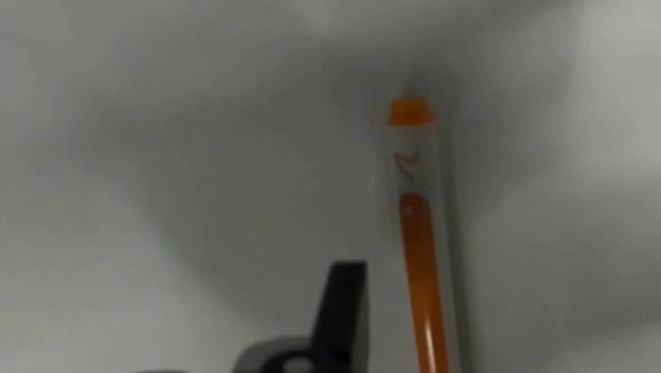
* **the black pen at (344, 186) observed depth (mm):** Not in view.
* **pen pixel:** (424, 286)
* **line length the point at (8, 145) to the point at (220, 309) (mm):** 62
